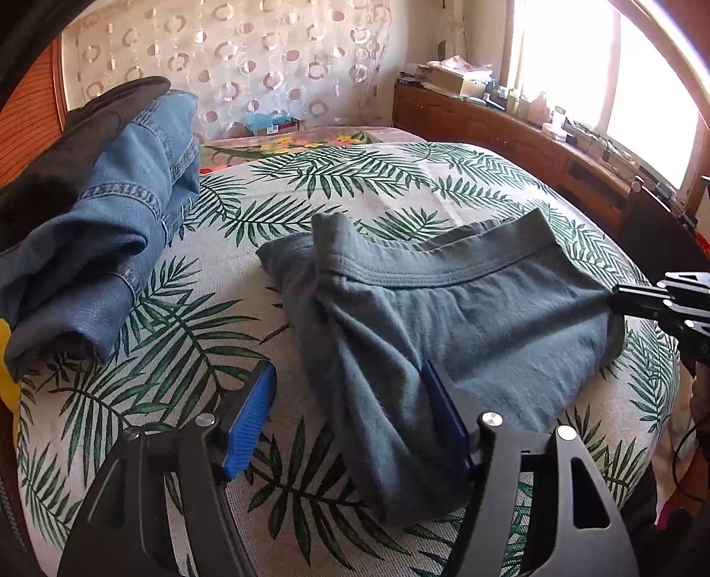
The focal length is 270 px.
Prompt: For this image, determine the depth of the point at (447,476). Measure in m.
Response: 0.077 m

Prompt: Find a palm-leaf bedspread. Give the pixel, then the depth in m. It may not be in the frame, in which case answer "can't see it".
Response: (337,195), 0.247 m

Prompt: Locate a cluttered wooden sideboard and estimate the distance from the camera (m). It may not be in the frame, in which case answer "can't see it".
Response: (533,129), 0.940 m

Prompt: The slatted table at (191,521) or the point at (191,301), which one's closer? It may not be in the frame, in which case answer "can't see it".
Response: can't see it

